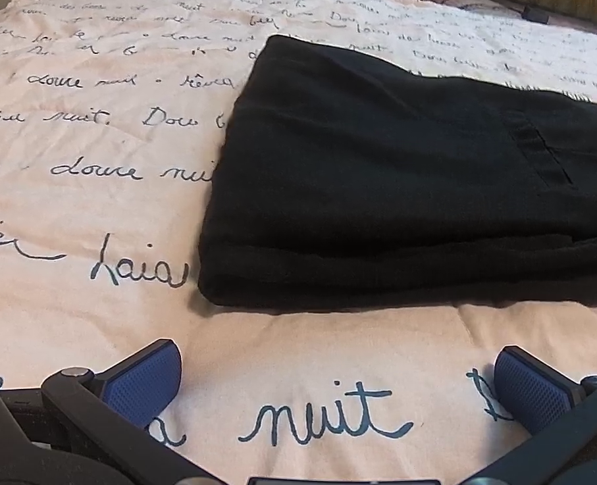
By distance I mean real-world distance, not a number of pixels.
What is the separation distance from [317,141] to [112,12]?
43.4 cm

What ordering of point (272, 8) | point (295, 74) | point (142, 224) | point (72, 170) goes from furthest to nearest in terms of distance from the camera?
point (272, 8) > point (295, 74) > point (72, 170) > point (142, 224)

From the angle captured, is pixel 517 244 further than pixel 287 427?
Yes

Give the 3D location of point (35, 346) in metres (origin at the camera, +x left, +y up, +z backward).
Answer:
(0.084, -0.033, -0.138)

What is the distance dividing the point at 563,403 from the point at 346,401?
0.062 metres

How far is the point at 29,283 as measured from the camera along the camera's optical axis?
0.159 m

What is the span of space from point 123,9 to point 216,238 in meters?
0.498

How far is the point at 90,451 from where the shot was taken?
7.7 cm

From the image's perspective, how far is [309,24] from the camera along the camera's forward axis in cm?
50.2

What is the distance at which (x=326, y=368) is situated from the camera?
14.8cm

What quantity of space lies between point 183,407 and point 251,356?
2.9 centimetres

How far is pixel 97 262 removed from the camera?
0.176m

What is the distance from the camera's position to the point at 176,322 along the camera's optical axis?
0.162 meters

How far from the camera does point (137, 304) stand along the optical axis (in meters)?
0.164

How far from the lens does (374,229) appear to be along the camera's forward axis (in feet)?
0.566

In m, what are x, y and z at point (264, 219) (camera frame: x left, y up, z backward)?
(0.012, 0.008, -0.174)

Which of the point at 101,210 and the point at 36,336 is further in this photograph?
the point at 101,210

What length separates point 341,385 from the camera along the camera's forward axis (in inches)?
5.60

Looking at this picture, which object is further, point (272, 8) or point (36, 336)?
point (272, 8)

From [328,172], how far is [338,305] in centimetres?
6.1

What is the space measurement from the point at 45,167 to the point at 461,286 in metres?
0.206

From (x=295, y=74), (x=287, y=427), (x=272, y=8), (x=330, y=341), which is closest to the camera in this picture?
(x=287, y=427)

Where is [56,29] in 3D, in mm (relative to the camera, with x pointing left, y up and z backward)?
(268, 228, -453)
